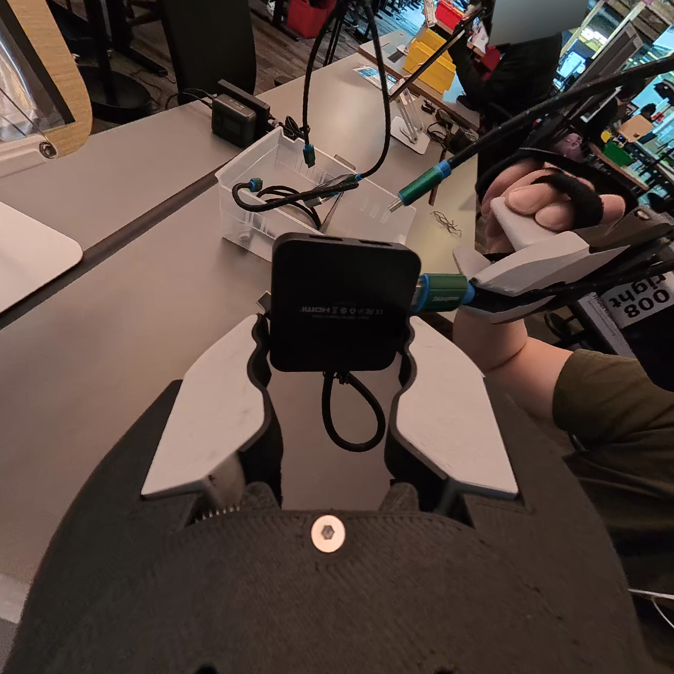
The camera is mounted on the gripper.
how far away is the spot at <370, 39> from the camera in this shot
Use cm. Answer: It's about 437.1 cm away.
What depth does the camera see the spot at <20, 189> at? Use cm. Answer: I'd estimate 35.4 cm.
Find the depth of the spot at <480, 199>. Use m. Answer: I'd say 0.229 m.
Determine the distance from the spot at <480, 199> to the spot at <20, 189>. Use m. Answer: Approximately 0.532 m.
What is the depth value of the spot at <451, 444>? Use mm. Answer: Somewhere near 69 mm.
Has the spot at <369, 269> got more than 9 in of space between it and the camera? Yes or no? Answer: No
